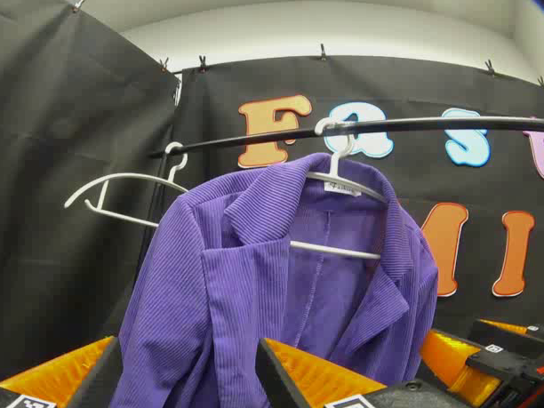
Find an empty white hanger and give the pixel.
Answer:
(124,194)

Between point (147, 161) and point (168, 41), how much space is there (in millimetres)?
1807

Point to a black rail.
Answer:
[427,124]

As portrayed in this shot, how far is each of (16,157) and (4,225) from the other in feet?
0.680

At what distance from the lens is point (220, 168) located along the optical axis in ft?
3.402

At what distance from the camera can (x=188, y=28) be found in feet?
6.479

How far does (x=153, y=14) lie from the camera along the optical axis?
6.426 ft

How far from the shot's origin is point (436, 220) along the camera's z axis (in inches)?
28.49

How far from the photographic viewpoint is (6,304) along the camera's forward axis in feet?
1.410

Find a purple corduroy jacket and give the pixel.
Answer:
[249, 283]

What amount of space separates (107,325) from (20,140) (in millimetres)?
719

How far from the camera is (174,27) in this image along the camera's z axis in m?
2.032

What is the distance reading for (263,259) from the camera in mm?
286

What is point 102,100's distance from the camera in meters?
0.785

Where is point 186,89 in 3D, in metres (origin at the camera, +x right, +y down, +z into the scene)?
(-0.366, -0.608, 1.174)

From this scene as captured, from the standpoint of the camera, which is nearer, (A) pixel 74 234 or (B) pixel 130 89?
(A) pixel 74 234

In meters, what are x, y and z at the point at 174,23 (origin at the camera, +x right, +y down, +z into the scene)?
(-0.761, -1.935, 2.045)

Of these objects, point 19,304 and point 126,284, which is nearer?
point 19,304

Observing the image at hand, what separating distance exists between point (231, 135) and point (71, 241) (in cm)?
71.0

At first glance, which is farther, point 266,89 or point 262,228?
point 266,89
